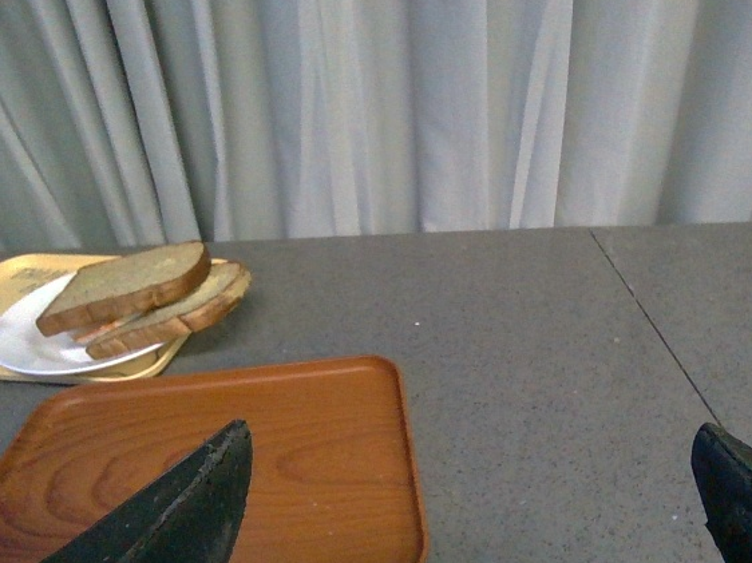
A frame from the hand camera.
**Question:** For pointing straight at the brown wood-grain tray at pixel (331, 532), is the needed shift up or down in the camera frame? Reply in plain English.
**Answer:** Shift down, then it points at the brown wood-grain tray at pixel (331, 532).

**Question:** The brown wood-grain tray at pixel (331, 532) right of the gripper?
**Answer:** No

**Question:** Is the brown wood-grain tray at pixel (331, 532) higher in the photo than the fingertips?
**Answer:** No.

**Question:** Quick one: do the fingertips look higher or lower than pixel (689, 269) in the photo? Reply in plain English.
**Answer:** The fingertips are lower in the photo.

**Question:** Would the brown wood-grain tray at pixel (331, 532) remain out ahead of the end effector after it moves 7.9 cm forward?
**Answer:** Yes

